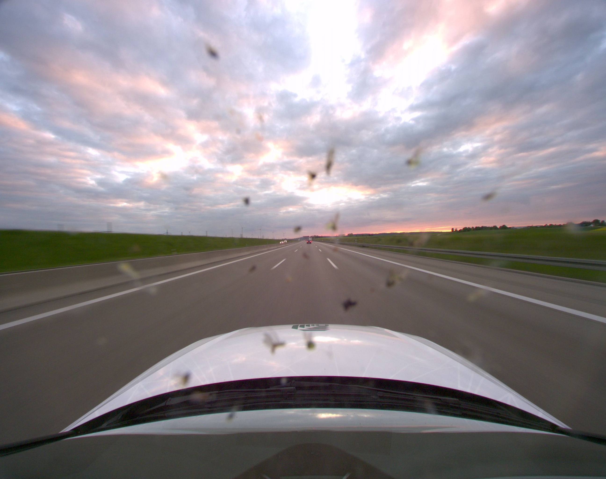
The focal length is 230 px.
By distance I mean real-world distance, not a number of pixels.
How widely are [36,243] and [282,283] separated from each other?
115ft

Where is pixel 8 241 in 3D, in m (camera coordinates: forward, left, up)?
(23.65, 31.15, -0.40)

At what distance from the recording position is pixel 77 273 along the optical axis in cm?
684

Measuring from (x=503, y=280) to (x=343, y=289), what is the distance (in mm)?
5554

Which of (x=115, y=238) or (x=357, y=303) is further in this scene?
(x=115, y=238)

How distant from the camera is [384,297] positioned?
19.2ft

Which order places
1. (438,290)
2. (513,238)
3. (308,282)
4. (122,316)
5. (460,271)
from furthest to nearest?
(513,238), (460,271), (308,282), (438,290), (122,316)

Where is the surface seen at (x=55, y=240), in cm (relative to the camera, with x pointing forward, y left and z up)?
(2823, 3134, -33)

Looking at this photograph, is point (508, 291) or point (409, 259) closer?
point (508, 291)

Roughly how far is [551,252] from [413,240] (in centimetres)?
1685

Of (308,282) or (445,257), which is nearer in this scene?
(308,282)

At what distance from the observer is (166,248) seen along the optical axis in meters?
45.8

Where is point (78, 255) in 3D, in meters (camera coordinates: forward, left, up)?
(28.26, 28.49, -2.11)

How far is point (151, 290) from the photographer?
23.2 ft

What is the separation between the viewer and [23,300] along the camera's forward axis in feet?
17.8

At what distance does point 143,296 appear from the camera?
6403 millimetres

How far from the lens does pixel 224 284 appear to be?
7987mm

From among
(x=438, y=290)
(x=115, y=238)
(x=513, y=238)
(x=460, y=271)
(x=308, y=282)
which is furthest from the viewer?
(x=115, y=238)

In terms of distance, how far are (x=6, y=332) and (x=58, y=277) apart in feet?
9.83

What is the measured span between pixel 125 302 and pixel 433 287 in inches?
335

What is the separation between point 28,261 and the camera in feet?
74.9

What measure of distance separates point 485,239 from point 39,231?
154ft

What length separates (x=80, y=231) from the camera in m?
33.6
